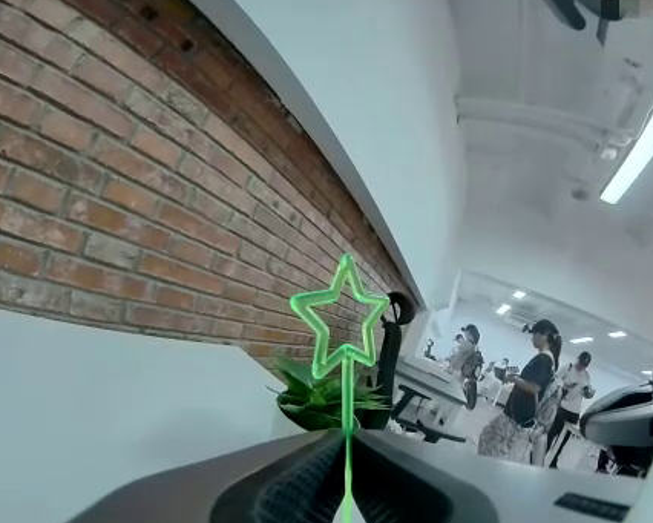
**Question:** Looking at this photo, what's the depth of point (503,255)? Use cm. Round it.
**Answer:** about 254cm

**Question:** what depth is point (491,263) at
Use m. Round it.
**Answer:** about 2.59m

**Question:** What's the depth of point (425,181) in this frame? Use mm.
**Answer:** about 1399mm

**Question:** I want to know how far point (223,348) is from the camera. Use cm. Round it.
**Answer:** about 59cm

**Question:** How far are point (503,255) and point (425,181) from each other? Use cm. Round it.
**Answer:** about 202cm

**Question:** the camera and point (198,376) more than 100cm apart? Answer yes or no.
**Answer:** no

